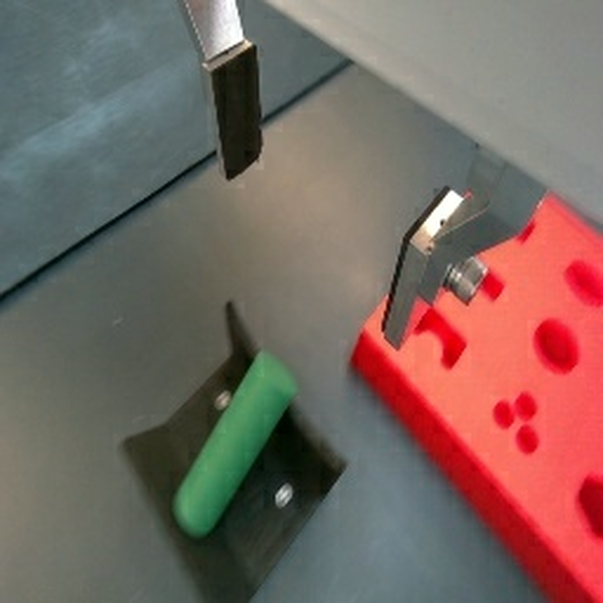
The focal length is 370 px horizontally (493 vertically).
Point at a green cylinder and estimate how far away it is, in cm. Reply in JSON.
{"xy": [267, 389], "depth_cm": 23.4}
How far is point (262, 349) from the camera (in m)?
0.338
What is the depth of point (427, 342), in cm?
29.6
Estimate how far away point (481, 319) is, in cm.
30.9
